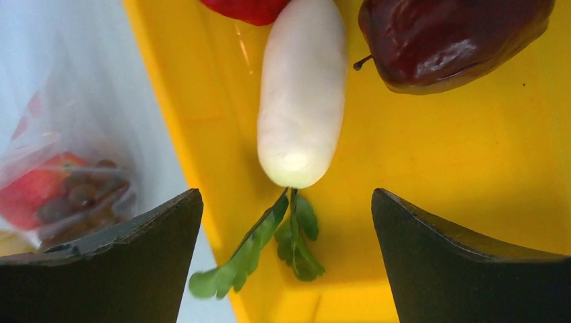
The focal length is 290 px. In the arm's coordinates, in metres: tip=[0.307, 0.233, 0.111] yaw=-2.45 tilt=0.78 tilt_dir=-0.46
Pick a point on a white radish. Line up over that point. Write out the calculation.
White radish: pixel (303, 101)
Spot straight below the gripper: (313, 176)
Error right in the picture ~ -0.004 m
Error up in the picture ~ 0.049 m
Picture right, in the arm's axes = (cos(yaw), sin(yaw)) = (cos(-2.45), sin(-2.45)) = (-0.770, -0.638)
Picture up, in the arm's axes = (-sin(yaw), cos(yaw)) = (0.638, -0.770)
Move = error right * picture right + error up * picture up = -0.004 * (-0.770, -0.638) + 0.049 * (0.638, -0.770) = (0.034, -0.035) m
Goal = tip + move = (0.307, 0.233) + (0.034, -0.035) = (0.341, 0.198) m
Distance to move = sqrt(0.034**2 + (-0.035)**2) = 0.049 m
Already lined up (within 0.02 m)? 0.049 >= 0.02, so no
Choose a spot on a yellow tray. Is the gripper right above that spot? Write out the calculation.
Yellow tray: pixel (438, 169)
Spot straight below the gripper: (313, 176)
Error right in the picture ~ 0.079 m
Error up in the picture ~ 0.002 m
Picture right, in the arm's axes = (cos(yaw), sin(yaw)) = (cos(-2.45), sin(-2.45)) = (-0.770, -0.638)
Picture up, in the arm's axes = (-sin(yaw), cos(yaw)) = (0.638, -0.770)
Move = error right * picture right + error up * picture up = 0.079 * (-0.770, -0.638) + 0.002 * (0.638, -0.770) = (-0.060, -0.052) m
Goal = tip + move = (0.307, 0.233) + (-0.060, -0.052) = (0.247, 0.181) m
Distance to move = sqrt((-0.060)**2 + (-0.052)**2) = 0.079 m
Lined up (within 0.02 m)? 0.079 >= 0.02, so no
